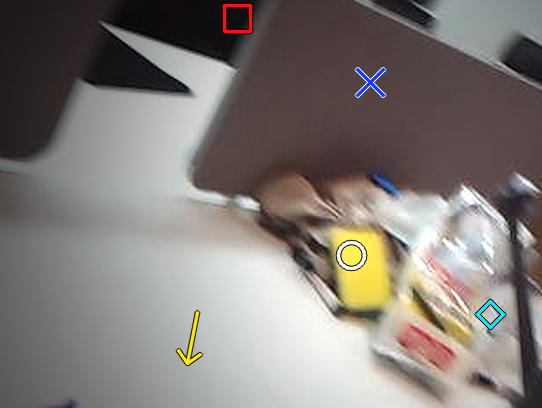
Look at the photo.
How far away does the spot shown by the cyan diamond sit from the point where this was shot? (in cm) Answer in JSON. {"estimate_cm": 106.0}
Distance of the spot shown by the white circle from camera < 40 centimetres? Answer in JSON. {"estimate": false}
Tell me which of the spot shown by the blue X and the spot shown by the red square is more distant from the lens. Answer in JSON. {"estimate": "spot shown by the red square"}
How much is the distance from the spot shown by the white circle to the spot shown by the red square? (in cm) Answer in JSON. {"estimate_cm": 181.7}
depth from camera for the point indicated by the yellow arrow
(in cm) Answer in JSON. {"estimate_cm": 76.4}
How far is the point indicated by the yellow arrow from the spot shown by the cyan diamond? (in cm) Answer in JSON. {"estimate_cm": 48.0}
